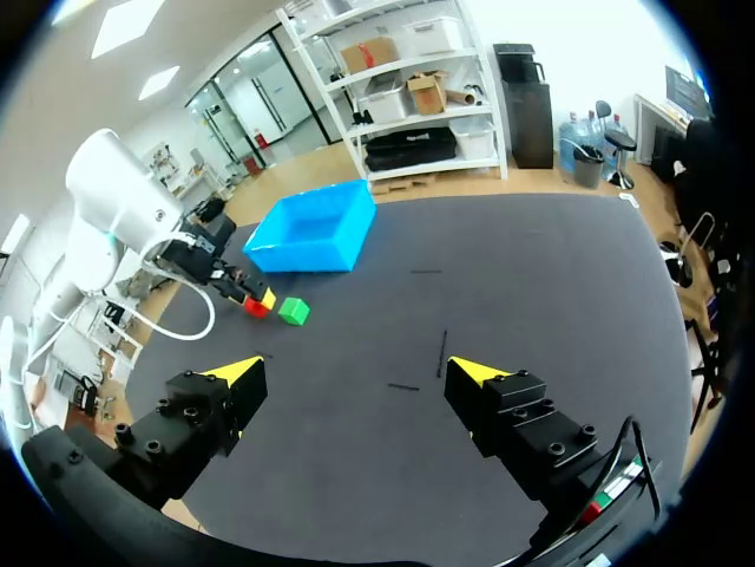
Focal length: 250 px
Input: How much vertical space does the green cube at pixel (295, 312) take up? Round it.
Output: Approx. 3 centimeters
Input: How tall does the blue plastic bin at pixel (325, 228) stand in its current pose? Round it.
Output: Approx. 7 centimeters
